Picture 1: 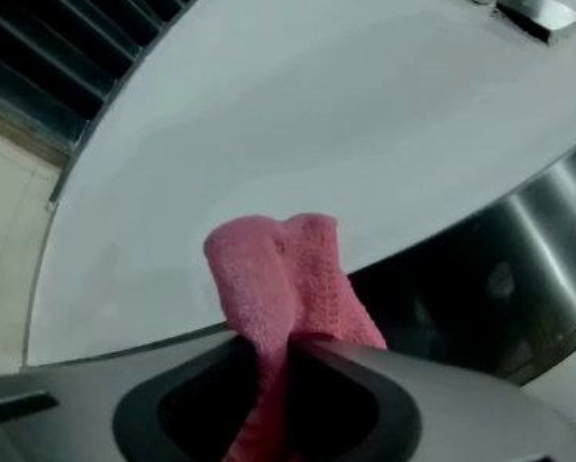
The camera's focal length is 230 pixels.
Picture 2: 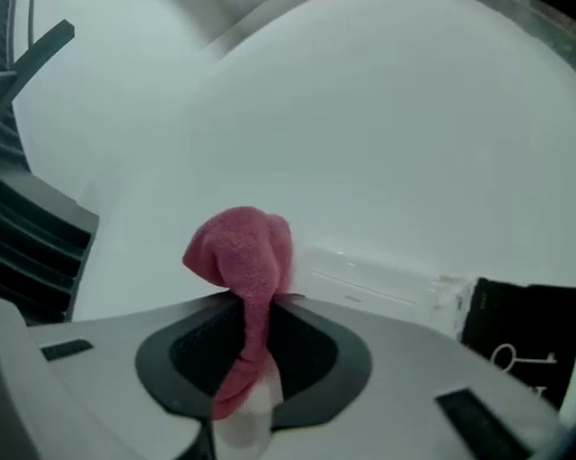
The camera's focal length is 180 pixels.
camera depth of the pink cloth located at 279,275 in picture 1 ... 11 centimetres
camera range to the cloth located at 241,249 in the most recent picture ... 10 centimetres
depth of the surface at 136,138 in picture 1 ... 46 centimetres
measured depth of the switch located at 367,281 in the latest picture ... 10 centimetres
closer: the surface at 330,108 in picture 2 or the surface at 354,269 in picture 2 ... the surface at 354,269 in picture 2
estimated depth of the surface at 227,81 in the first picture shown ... 34 centimetres
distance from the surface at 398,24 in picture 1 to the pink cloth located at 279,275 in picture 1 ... 32 centimetres
